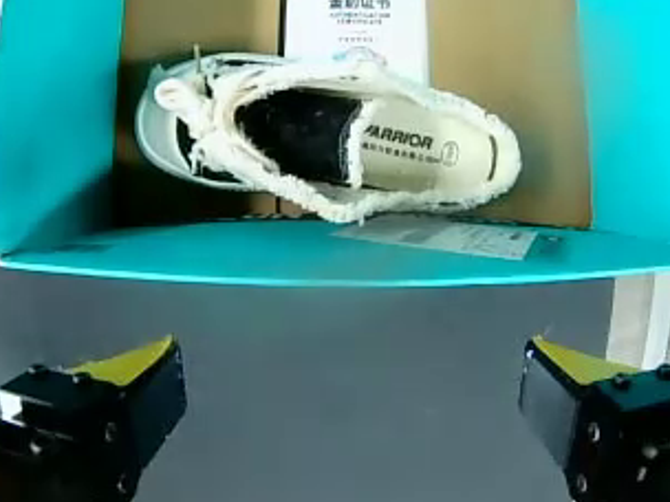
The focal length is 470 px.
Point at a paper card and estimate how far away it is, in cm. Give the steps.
Location: (355, 14)
Edge pixels: (283, 26), (426, 26)
Size in pixels = 426 − 283 = 143 px
True size ≈ 11.2 cm
Distance = focal length × true size / size in pixels = 470 × 11.2 / 143 = 36.8 cm
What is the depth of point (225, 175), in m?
0.296
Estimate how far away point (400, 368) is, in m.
0.350
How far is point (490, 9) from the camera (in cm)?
34.1
